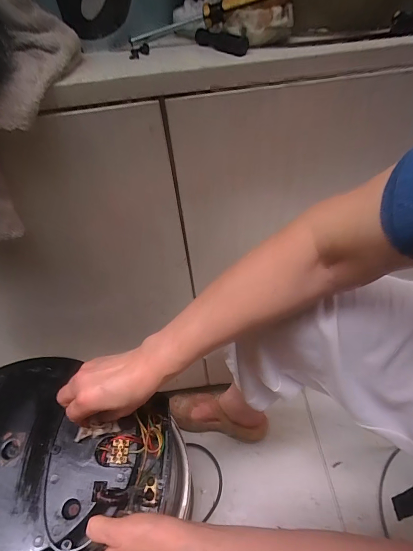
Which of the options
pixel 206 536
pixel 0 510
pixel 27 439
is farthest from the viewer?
pixel 27 439

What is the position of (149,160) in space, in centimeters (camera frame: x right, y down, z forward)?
(-6.1, -11.8, 38.9)

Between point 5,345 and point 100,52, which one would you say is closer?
point 100,52

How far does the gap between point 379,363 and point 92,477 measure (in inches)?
14.53

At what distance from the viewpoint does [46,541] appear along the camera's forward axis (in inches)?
12.59

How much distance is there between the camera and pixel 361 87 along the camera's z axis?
14.23 inches

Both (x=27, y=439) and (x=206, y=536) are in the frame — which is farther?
(x=27, y=439)

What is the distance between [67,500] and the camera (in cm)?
34.8

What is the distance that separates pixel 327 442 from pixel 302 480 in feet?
0.363

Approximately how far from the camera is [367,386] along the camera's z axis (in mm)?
412

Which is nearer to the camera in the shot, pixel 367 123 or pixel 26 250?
pixel 367 123

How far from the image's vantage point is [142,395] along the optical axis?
35.2 cm

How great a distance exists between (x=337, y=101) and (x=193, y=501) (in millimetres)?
749

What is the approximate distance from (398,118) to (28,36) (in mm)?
372

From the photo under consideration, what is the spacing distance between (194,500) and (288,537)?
478mm

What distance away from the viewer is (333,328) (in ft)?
1.259

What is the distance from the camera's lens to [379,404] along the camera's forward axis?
1.377ft

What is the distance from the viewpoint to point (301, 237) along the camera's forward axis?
317 mm

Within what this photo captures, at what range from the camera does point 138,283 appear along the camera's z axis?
520 millimetres

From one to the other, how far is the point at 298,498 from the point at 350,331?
19.94 inches

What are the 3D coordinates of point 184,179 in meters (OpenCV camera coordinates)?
(-0.027, -0.110, 0.432)

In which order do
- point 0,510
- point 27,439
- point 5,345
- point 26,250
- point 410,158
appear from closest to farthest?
1. point 410,158
2. point 0,510
3. point 27,439
4. point 26,250
5. point 5,345

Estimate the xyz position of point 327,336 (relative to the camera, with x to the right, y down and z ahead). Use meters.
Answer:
(0.143, 0.076, 0.391)
